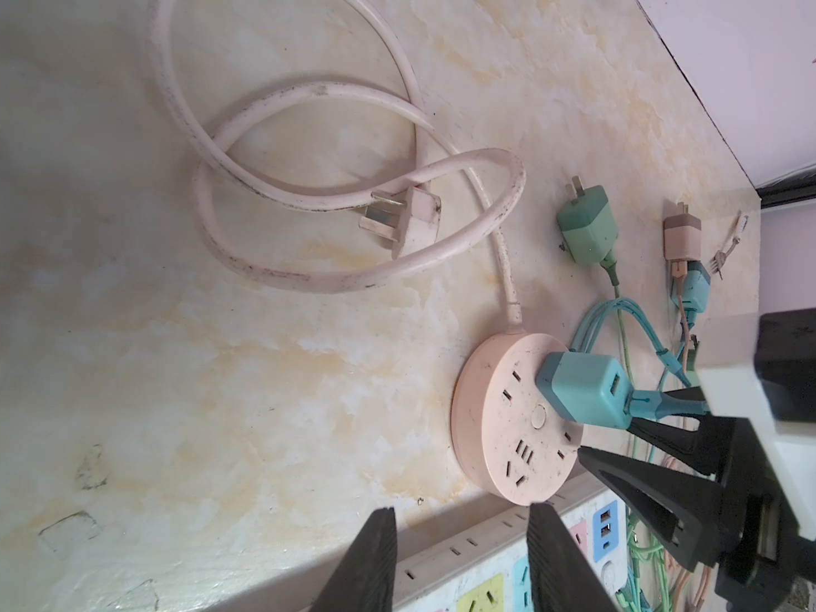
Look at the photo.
If only the right half of the picture were kept, would the teal cube plug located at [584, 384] be cropped out? Format: JSON
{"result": "no"}
Which direction, right or left, would you tug the teal cube plug to get it nearer the middle of the image? Format: JSON
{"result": "left"}
